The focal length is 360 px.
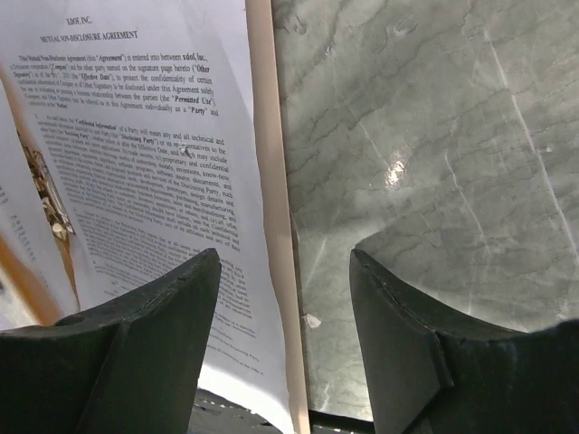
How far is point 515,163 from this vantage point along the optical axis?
0.104 m

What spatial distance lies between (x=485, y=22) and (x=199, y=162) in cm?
12.6

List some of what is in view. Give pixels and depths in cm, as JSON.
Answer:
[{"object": "files", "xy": [136, 136], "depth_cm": 18.6}]

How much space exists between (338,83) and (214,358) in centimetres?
21.7

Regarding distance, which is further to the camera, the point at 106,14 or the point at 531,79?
the point at 106,14

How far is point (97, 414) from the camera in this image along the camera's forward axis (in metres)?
0.065

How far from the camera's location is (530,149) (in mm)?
100

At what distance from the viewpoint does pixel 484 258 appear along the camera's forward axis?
122mm

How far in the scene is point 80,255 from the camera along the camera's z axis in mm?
291

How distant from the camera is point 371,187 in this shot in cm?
13.1

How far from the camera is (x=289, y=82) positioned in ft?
0.420

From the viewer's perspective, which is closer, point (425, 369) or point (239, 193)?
point (425, 369)

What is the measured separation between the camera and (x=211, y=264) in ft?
0.445

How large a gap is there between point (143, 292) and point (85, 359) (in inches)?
1.60

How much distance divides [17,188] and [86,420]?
0.308 m

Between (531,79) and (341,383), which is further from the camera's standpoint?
(341,383)

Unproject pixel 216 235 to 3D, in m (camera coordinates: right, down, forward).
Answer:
(-0.042, 0.011, 0.189)

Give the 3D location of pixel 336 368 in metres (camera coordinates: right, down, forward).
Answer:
(0.022, 0.084, 0.193)
